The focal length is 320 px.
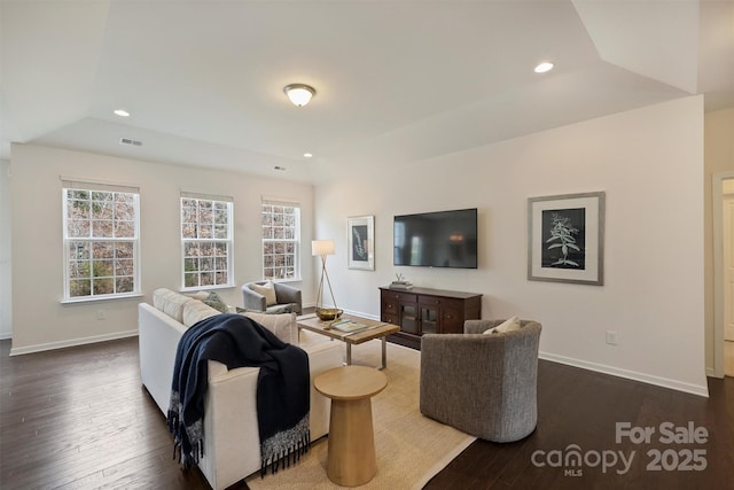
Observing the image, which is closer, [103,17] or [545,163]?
[103,17]

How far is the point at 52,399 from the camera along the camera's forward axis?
115 inches

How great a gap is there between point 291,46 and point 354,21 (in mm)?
554

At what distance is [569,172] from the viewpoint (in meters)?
3.64

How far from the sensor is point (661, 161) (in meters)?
3.10

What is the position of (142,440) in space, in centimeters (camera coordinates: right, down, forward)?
(-160, 139, 231)

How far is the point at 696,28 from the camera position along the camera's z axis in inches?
90.6

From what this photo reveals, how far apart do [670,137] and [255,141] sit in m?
4.79

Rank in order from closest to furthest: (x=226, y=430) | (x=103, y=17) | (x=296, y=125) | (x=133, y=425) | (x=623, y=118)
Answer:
(x=226, y=430) → (x=103, y=17) → (x=133, y=425) → (x=623, y=118) → (x=296, y=125)

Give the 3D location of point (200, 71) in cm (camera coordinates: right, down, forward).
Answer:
(-142, -148, 277)

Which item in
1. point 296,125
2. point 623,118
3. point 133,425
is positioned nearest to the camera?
point 133,425

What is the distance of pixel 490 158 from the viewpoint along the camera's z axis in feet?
14.1

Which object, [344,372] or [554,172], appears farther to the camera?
[554,172]

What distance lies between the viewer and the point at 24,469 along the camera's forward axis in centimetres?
203

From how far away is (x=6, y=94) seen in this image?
10.1 ft

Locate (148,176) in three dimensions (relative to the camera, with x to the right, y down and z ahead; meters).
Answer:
(-3.40, -1.07, 5.05)

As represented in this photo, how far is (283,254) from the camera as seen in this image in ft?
22.2

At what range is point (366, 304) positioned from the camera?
19.8 ft

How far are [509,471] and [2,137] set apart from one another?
20.6 ft

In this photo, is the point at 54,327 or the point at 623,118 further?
the point at 54,327

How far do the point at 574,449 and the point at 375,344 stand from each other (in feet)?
8.35

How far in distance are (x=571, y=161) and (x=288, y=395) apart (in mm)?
3720

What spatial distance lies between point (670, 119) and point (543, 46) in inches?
66.1
